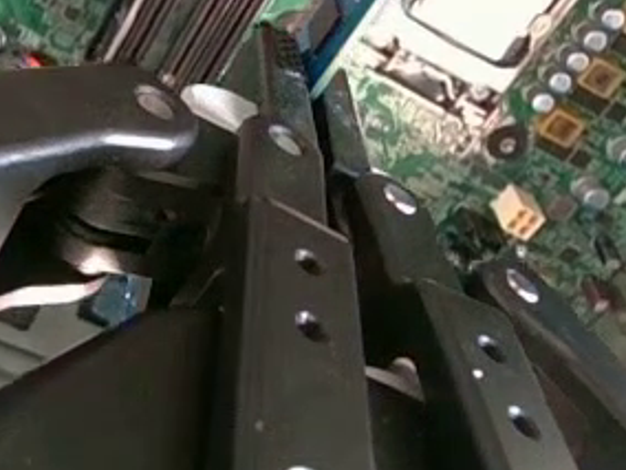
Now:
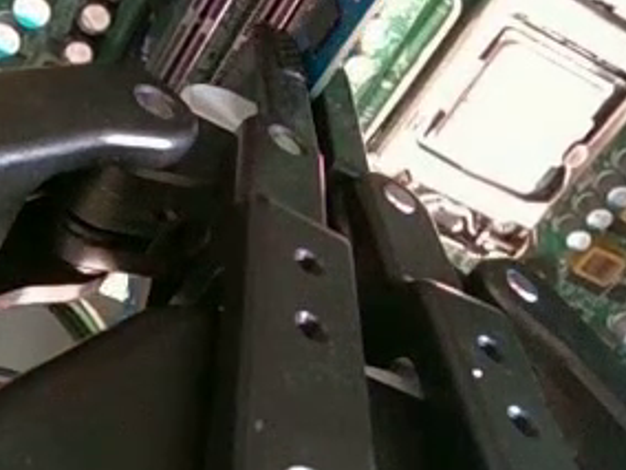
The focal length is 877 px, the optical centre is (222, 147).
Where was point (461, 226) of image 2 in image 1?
[442, 92]
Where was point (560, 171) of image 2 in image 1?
[526, 40]
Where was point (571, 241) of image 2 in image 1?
[537, 104]
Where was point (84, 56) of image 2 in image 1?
out of view
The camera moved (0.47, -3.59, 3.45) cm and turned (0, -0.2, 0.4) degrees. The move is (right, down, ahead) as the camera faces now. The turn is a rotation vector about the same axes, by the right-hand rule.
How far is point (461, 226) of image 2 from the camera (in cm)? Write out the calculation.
In image 1: (442, 92)
Lens distortion: small
Corrected for the turn = (442, 92) rotated by (0, 0.2, -0.4) degrees = (445, 90)
Disparity in y = 90 - 226 = -136 px
Pixels from centre = 90 - 147 = -57 px
Depth = (focal length * move down - pixels from centre * move ahead) / disparity = (877 * (-3.59) - (-57) * 3.45) / (-136) = (-3148.43 - (-196.65)) / (-136) = -2951.78 / (-136) = 21.7 cm
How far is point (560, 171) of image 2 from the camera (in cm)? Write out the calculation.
In image 1: (526, 40)
Lens distortion: small
Corrected for the turn = (526, 40) rotated by (0, 0.2, -0.4) degrees = (529, 38)
Disparity in y = 38 - 171 = -133 px
Pixels from centre = 38 - 147 = -109 px
Depth = (focal length * move down - pixels from centre * move ahead) / disparity = (877 * (-3.59) - (-109) * 3.45) / (-133) = (-3148.43 - (-376.05)) / (-133) = -2772.38 / (-133) = 20.8 cm
